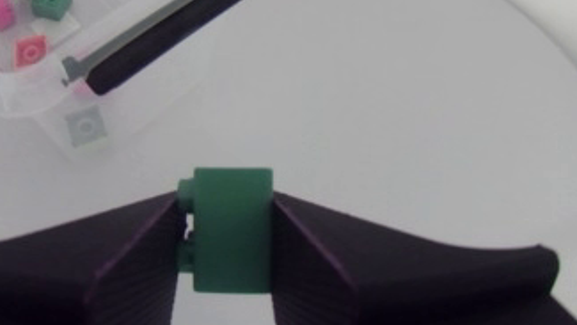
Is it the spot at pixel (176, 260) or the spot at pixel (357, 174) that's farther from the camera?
In terms of distance to the camera, between the spot at pixel (176, 260) and the spot at pixel (357, 174) the larger belongs to the spot at pixel (357, 174).

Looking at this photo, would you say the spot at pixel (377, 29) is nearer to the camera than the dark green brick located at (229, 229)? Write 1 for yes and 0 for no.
0

